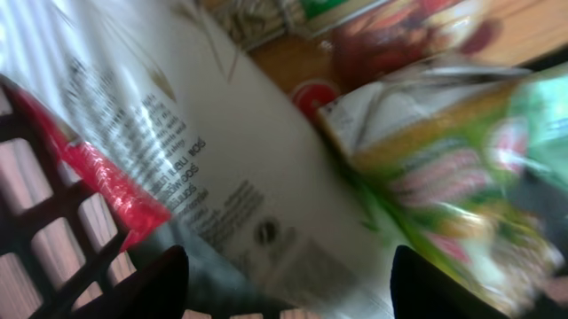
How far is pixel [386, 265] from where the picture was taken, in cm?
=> 11.7 cm
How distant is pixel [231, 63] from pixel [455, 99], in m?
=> 0.081 m
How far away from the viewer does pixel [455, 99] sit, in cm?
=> 10.5 cm
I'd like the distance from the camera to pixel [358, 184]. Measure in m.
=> 0.120 m
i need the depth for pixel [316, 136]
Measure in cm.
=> 11.3 cm
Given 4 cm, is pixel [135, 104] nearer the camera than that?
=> nope
